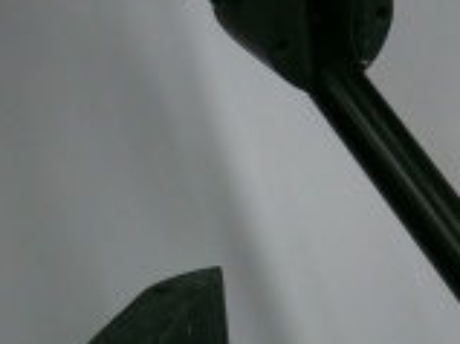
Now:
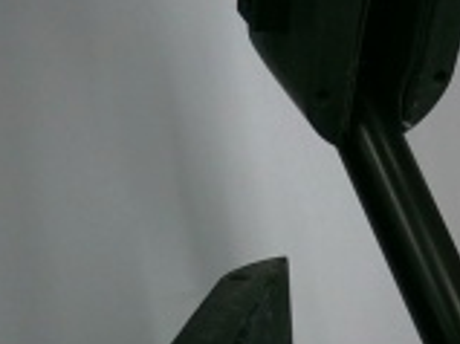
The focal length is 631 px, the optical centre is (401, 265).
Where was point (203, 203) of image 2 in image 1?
[195, 245]
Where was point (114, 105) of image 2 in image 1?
[100, 167]
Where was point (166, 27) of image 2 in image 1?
[139, 87]
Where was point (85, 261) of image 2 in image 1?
[92, 315]
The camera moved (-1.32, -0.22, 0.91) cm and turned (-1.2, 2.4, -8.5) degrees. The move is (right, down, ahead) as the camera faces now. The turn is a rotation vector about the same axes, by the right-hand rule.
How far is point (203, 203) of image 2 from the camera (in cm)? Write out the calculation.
Match in image 1: (195, 245)
Lens distortion: small
With the camera's turn undone = (195, 245) rotated by (1.2, -2.4, 8.5) degrees = (171, 199)
Disparity in x = 171 - 203 = -32 px
Pixels from centre = 171 - 401 = -230 px
Depth = (focal length * move right - pixels from centre * move ahead) / disparity = (631 * (-1.32) - (-230) * 0.91) / (-32) = (-832.92 - (-209.3)) / (-32) = -623.62 / (-32) = 19.5 cm
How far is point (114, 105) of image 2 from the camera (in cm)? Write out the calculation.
Match in image 1: (100, 167)
Lens distortion: small
With the camera's turn undone = (100, 167) rotated by (1.2, -2.4, 8.5) degrees = (85, 105)
Disparity in x = 85 - 114 = -29 px
Pixels from centre = 85 - 401 = -316 px
Depth = (focal length * move right - pixels from centre * move ahead) / disparity = (631 * (-1.32) - (-316) * 0.91) / (-29) = (-832.92 - (-287.56)) / (-29) = -545.36 / (-29) = 18.8 cm
